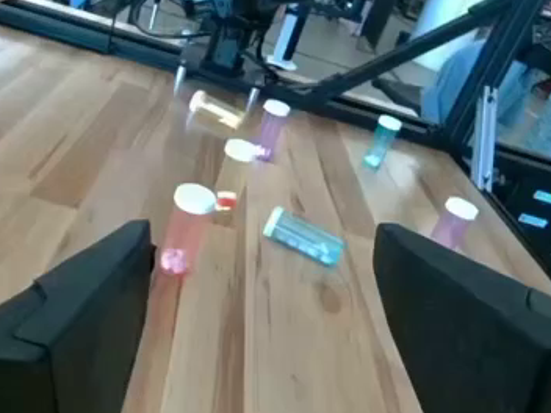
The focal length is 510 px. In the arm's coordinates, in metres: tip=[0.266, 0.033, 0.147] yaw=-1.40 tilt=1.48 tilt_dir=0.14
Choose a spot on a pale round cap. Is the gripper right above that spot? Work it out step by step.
Pale round cap: pixel (277, 108)
Going straight down, the gripper lands: below the picture
Offset right in the picture ≈ 0.074 m
Offset up in the picture ≈ 0.411 m
Picture right, in the arm's axes = (cos(yaw), sin(yaw)) = (cos(-1.40), sin(-1.40)) = (0.170, -0.985)
Picture up, in the arm's axes = (-sin(yaw), cos(yaw)) = (0.985, 0.170)
Move = offset right × picture right + offset up × picture up = 0.074 × (0.170, -0.985) + 0.411 × (0.985, 0.170) = (0.417, -0.003) m
Goal = tip + move = (0.266, 0.033) + (0.417, -0.003) = (0.683, 0.030) m
Length of the move = √(0.417² + (-0.003)²) = 0.417 m
Lined up (within 0.02 m)? 0.417 ≥ 0.02, so no
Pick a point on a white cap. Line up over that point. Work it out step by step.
White cap: pixel (194, 196)
Going straight down, the gripper lands: below the picture
Offset right in the picture ≈ -0.003 m
Offset up in the picture ≈ 0.195 m
Picture right, in the arm's axes = (cos(yaw), sin(yaw)) = (cos(-1.40), sin(-1.40)) = (0.170, -0.985)
Picture up, in the arm's axes = (-sin(yaw), cos(yaw)) = (0.985, 0.170)
Move = offset right × picture right + offset up × picture up = -0.003 × (0.170, -0.985) + 0.195 × (0.985, 0.170) = (0.192, 0.036) m
Goal = tip + move = (0.266, 0.033) + (0.192, 0.036) = (0.458, 0.069) m
Length of the move = √(0.192² + 0.036²) = 0.195 m
Lined up to begin with (within 0.02 m)? 0.195 ≥ 0.02, so no
